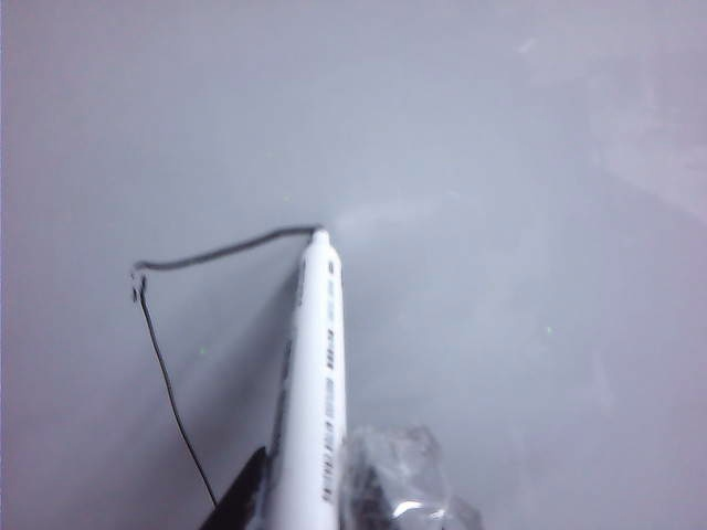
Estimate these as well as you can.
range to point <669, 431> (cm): 18.8
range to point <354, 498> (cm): 8.2
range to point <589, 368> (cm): 18.5
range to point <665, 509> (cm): 19.7
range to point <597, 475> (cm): 19.6
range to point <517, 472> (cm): 19.9
